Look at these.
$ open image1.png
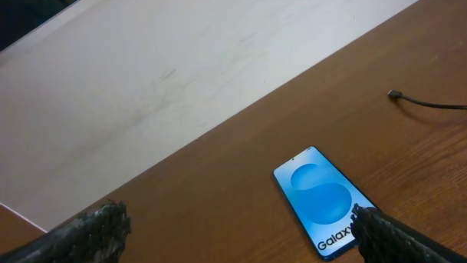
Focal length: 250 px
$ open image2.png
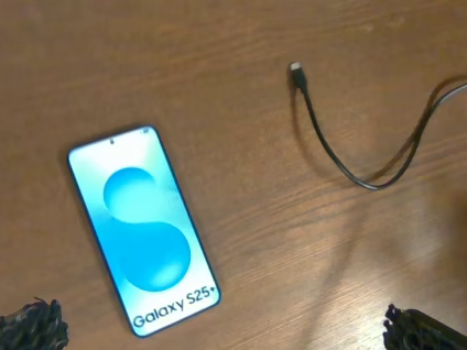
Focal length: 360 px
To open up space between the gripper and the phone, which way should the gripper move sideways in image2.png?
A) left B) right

B

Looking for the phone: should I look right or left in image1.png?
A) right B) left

A

